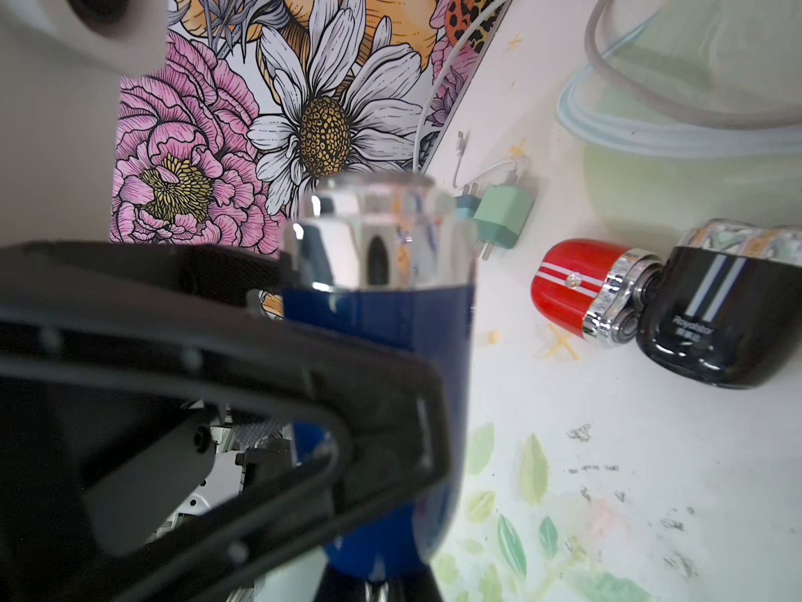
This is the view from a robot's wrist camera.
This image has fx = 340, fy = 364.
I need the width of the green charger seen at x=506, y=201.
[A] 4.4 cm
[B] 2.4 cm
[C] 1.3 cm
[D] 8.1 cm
A
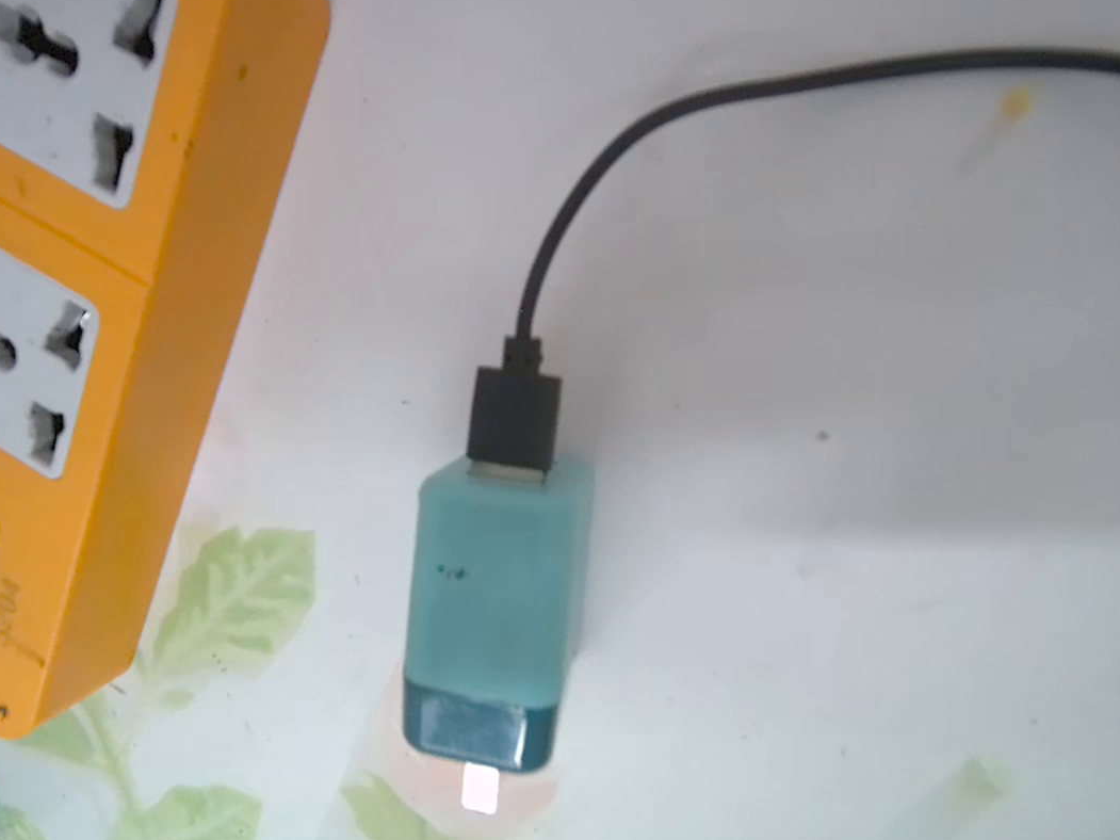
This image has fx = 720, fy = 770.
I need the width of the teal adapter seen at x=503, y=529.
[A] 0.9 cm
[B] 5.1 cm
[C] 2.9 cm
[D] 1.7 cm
C
